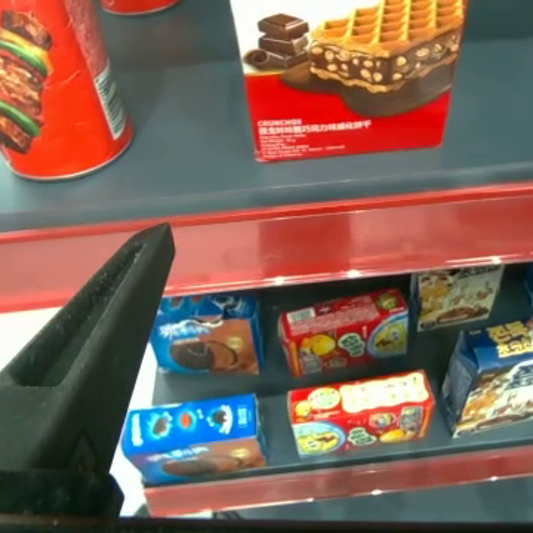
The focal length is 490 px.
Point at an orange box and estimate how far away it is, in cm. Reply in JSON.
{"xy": [350, 415], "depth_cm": 46.6}
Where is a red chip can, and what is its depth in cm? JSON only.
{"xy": [18, 49], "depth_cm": 19.3}
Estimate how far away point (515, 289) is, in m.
0.624
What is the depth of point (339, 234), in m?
0.226
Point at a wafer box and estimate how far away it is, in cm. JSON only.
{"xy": [347, 59], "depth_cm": 19.8}
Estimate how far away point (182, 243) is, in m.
0.222
